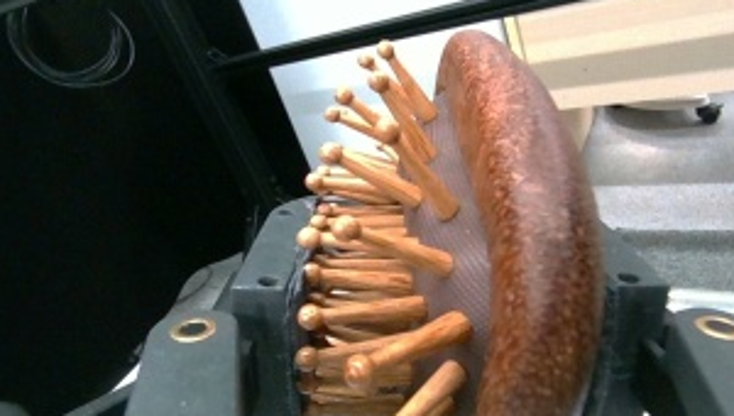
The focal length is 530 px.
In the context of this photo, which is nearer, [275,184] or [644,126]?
[275,184]

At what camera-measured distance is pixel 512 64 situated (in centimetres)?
8.0

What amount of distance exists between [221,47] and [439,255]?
56.52 inches

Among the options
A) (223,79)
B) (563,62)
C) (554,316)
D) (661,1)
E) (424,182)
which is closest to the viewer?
(554,316)

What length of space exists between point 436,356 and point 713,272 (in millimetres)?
1330

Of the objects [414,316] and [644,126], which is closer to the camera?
[414,316]

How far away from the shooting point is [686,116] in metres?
1.676

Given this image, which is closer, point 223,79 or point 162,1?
point 162,1

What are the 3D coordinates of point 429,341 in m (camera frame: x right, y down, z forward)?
(0.009, 0.019, 0.074)

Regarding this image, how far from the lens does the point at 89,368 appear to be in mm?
1376

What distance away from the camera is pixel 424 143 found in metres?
0.088

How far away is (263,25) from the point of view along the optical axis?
157.4cm

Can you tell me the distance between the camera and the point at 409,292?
8.7 cm

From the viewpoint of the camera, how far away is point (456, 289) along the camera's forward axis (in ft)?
0.257

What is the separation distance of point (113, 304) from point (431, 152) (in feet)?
4.979

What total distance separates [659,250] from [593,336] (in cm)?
139.1

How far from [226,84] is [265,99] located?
0.375 ft

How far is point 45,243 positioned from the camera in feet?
4.197

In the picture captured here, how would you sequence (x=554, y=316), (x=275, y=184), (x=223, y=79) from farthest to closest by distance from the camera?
(x=275, y=184) > (x=223, y=79) > (x=554, y=316)

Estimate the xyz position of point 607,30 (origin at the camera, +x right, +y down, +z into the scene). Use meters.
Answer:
(0.545, -0.401, 1.181)

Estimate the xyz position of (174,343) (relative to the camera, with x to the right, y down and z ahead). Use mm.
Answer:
(-25, 18, 70)

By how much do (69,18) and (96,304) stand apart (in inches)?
28.13

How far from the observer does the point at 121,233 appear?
141.9cm
